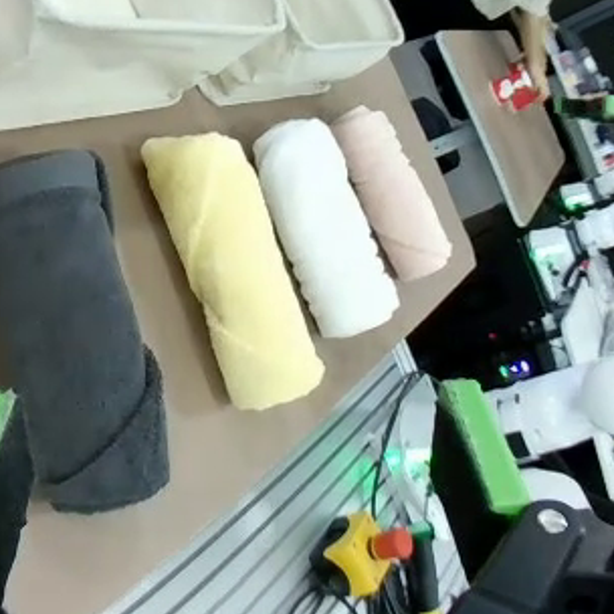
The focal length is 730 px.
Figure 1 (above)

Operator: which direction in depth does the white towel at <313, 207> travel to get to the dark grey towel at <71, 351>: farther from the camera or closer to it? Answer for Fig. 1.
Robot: closer
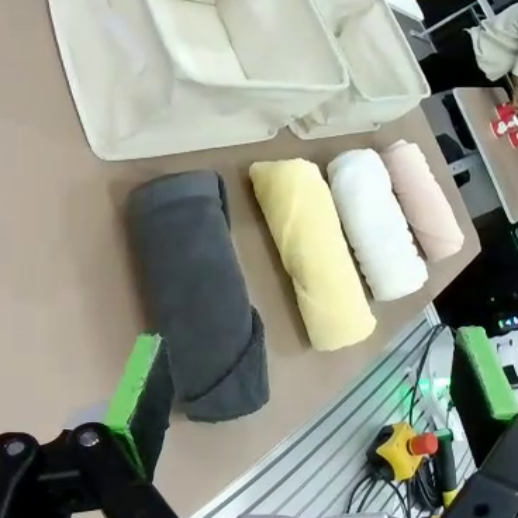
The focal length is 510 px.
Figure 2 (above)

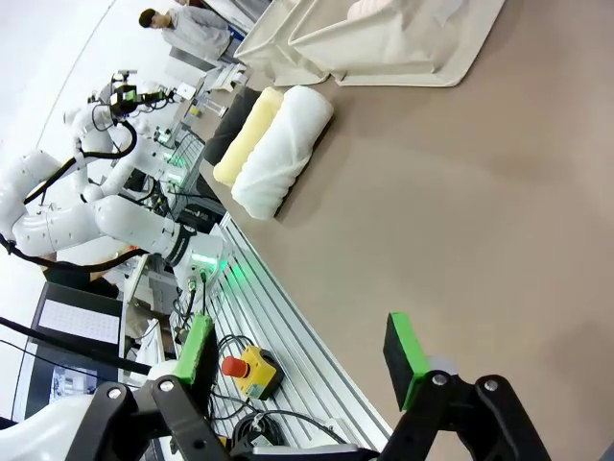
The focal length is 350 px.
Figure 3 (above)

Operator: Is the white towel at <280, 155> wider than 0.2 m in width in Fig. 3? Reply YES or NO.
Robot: NO
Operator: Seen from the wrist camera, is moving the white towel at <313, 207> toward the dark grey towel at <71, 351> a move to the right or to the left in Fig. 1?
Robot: left
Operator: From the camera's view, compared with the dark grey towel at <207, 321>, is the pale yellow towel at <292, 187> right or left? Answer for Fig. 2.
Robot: right
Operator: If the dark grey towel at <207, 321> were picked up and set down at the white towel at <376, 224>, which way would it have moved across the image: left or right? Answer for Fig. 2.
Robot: right
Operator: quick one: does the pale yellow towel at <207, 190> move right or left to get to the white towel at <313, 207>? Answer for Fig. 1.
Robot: right
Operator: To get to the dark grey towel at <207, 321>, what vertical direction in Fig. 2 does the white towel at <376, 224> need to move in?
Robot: down
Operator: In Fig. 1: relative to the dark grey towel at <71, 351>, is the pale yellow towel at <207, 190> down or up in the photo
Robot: up
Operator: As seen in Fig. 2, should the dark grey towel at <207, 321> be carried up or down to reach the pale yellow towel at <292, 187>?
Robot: up
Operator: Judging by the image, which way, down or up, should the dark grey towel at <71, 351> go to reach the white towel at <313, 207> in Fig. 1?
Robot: up
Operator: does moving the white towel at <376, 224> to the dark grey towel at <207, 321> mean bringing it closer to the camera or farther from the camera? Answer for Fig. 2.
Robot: closer
